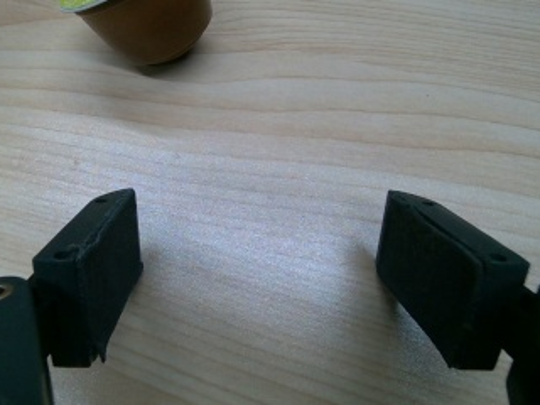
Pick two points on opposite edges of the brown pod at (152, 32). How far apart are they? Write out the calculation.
True size ≈ 3.7 cm
Opposite edges: (95, 32), (203, 32)
Size in pixels = 203 - 95 = 108 px
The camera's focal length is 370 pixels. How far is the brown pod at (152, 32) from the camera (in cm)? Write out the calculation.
Depth = focal length × true size / size in pixels = 370 × 3.7 / 108 = 12.7 cm
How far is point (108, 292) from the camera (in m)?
0.070
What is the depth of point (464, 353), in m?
0.062
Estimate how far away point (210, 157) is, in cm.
12.2
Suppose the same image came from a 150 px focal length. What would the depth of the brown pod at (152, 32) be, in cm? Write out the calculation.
Depth = focal length × true size / size in pixels = 150 × 3.7 / 108 = 5.1 cm
